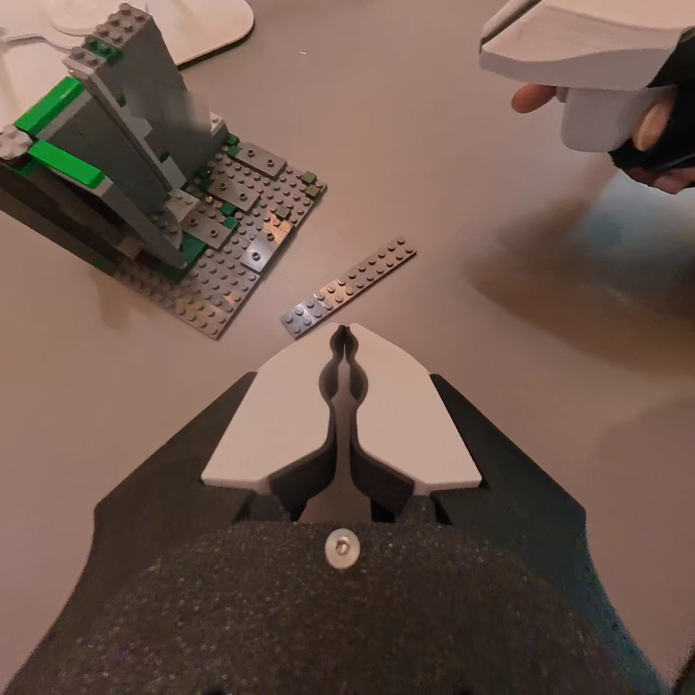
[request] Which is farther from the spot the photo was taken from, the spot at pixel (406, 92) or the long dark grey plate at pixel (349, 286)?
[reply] It's the spot at pixel (406, 92).
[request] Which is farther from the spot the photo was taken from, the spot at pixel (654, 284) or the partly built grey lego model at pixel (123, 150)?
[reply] It's the spot at pixel (654, 284).
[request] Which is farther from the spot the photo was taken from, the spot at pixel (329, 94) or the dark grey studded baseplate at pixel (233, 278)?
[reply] It's the spot at pixel (329, 94).
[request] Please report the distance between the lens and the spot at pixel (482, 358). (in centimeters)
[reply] Roughly 17.3 cm from the viewpoint.
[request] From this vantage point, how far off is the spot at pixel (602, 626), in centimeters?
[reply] Roughly 4.4 cm.
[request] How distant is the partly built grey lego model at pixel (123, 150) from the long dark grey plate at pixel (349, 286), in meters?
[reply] It comes to 0.140 m.
